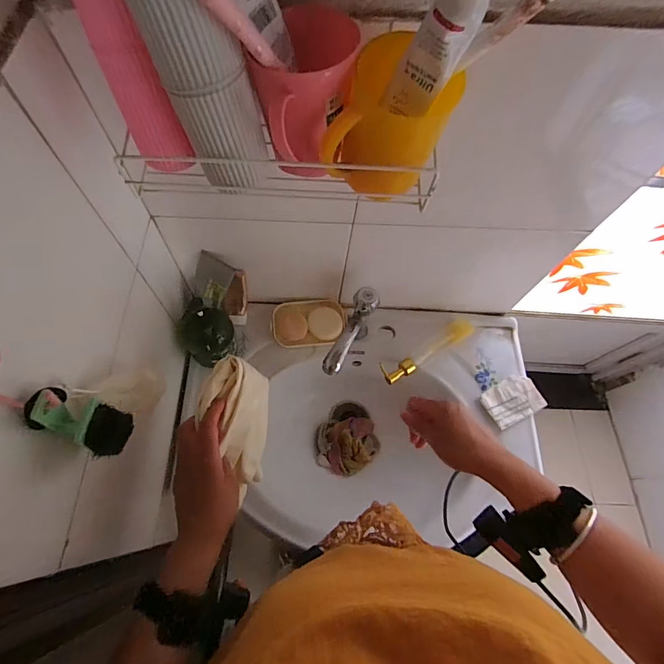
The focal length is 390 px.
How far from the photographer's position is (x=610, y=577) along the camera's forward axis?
37.4cm

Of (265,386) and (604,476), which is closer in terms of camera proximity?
(265,386)

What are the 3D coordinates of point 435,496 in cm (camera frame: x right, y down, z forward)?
(17.4, 27.9, 68.9)

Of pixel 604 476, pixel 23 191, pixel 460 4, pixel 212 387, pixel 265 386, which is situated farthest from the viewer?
pixel 604 476

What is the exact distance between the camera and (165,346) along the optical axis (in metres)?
0.591

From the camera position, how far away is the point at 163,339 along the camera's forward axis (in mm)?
584

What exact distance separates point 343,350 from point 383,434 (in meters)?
0.235

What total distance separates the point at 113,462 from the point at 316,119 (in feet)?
1.408

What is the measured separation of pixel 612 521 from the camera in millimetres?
1380

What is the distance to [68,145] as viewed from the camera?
334 mm

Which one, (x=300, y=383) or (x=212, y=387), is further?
(x=300, y=383)

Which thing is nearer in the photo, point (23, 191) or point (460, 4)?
point (460, 4)

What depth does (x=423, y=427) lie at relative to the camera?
0.467m

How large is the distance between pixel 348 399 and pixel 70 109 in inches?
24.08

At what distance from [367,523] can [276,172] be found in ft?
1.316

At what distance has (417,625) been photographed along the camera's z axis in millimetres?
249

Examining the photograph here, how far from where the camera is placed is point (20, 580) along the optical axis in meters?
0.319

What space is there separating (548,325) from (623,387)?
30.6 cm

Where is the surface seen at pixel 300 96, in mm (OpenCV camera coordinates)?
(-23, -168, 271)

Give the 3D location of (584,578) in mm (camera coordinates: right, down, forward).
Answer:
(233, 228, 387)

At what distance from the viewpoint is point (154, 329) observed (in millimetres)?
547

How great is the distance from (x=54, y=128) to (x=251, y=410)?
0.367m

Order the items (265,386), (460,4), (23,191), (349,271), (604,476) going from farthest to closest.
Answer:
(604,476) → (349,271) → (265,386) → (23,191) → (460,4)
